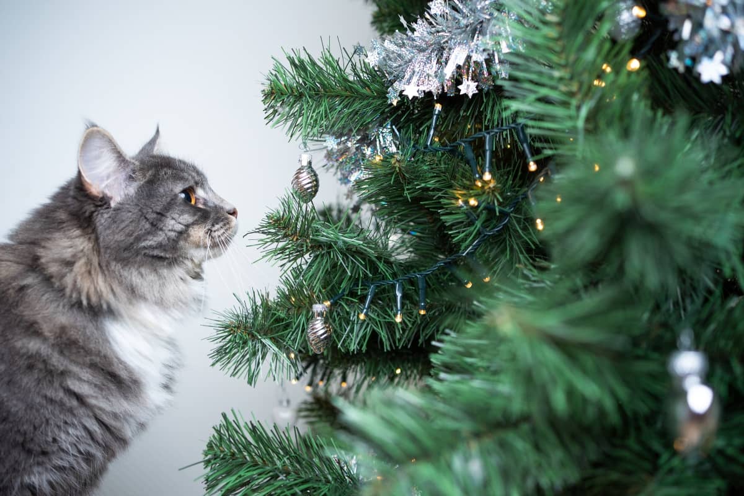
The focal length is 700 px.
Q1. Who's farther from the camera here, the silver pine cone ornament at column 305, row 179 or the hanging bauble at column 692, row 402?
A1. The silver pine cone ornament

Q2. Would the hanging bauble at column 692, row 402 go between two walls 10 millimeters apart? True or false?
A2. False

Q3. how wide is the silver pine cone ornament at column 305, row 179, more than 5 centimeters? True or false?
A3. False

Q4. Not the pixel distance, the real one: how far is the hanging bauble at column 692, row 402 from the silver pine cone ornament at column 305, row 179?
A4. 45.6 centimeters

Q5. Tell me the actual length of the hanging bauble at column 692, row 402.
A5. 5.7 centimeters

